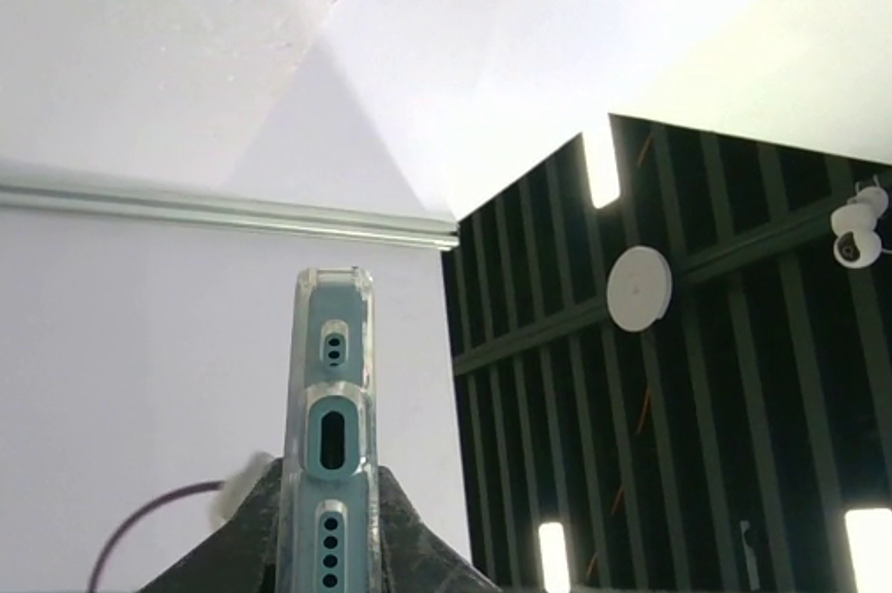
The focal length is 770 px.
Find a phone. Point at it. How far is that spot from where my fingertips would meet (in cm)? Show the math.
Where the fingertips would meet: pixel (321, 474), depth ≈ 14.9 cm
Phone: pixel (329, 581), depth ≈ 8.4 cm
Forward = object depth - fingertip depth = 8.4 - 14.9 = -6.5 cm
Right of the fingertips ≈ 0.2 cm
Down from the fingertips ≈ 0.4 cm
Straight-line distance = √(forward² + right² + down²) = √((-6.5)² + 0.2² + 0.4²) = 6.5 cm
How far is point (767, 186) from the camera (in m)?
1.826
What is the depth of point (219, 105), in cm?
74.9
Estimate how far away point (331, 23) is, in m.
0.644
